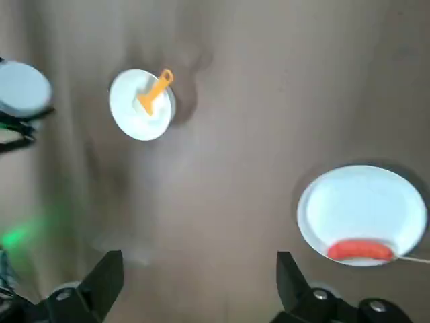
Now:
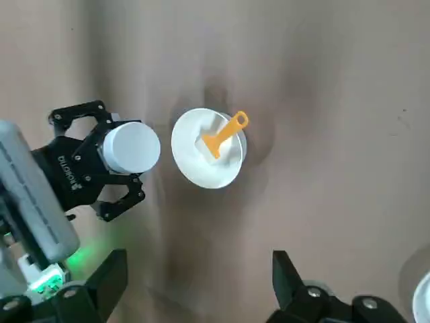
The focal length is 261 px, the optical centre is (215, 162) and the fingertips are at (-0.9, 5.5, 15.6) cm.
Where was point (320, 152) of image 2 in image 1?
[232, 105]
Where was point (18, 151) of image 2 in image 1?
out of view
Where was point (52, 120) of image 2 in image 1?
out of view
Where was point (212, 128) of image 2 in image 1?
[146, 89]
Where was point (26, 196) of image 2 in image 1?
out of view
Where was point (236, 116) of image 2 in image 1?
[163, 74]
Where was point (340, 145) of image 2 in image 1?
[245, 99]
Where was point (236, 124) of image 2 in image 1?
[164, 81]
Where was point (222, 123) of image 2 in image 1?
[153, 83]
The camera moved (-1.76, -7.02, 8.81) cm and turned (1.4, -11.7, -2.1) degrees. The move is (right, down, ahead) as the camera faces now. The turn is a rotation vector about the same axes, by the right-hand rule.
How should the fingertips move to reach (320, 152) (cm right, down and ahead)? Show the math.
In image 1: (232, 105)
Lens distortion: small
Corrected for the turn = (232, 105) rotated by (-1.4, 11.7, 2.1) degrees = (289, 111)
Shift in y = 111 − 152 = -41 px
Pixels from centre = 111 − 162 = -51 px
Depth = (focal length × move down − pixels from centre × move ahead) ÷ shift = (261 × (-7.02) − (-51) × 8.81) ÷ (-41) = (-1832.22 − (-449.31)) ÷ (-41) = -1382.91 ÷ (-41) = 33.7 cm
Right of the camera = (x − centre x) × depth ÷ focal length = (320 − 215) × 33.7 ÷ 261 = 13.6 cm
Down from the camera = (y − centre y) × depth ÷ focal length = (152 − 162) × 33.7 ÷ 261 = -1.3 cm
Offset = (right, down, depth) − fingertips = (13.6, -1.3, 33.7) − (-0.9, 5.5, 15.6) = (14.5, -6.8, 18.1) cm
Between the fingers? no
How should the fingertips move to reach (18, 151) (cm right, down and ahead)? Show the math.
In image 1: out of view, so can't triangulate
Depth by eye ≈ 20.7 cm
Right of the camera ≈ -15.8 cm
Down from the camera ≈ -0.9 cm
Offset = (right, down, depth) − fingertips = (-15.8, -0.9, 20.7) − (-0.9, 5.5, 15.6) = (-14.9, -6.4, 5.1) cm
Between the fingers? no
